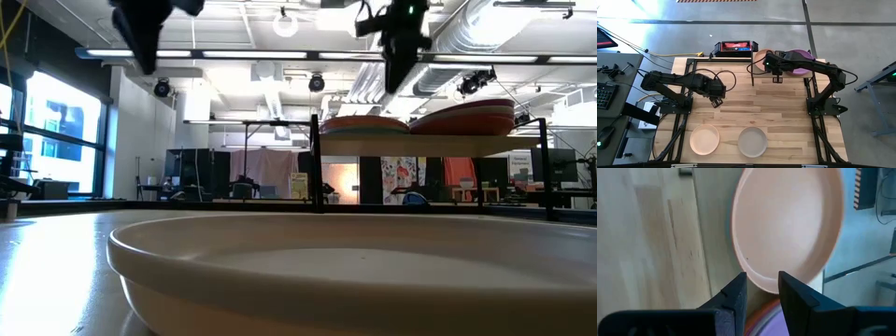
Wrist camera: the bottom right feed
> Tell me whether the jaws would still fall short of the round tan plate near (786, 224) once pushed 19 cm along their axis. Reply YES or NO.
NO
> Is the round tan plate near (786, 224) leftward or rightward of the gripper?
right
